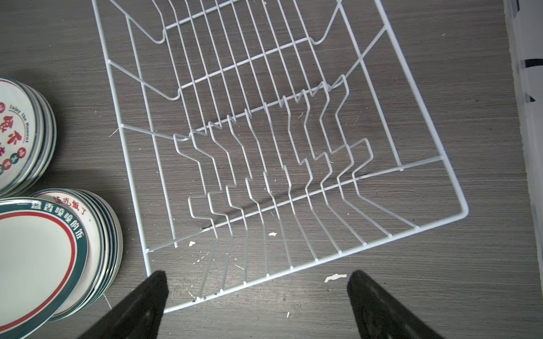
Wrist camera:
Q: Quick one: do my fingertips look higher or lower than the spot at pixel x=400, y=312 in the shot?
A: The fingertips are higher in the shot.
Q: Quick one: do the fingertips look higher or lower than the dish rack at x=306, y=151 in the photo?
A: The fingertips are lower in the photo.
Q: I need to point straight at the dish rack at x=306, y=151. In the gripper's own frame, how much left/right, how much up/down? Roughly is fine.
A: Shift 3 inches to the right and 1 inch down.
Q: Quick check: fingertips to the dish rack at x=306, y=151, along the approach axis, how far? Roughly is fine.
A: About 9 inches, forward only.
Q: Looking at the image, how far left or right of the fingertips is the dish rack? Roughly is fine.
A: 3 inches to the right, approximately.
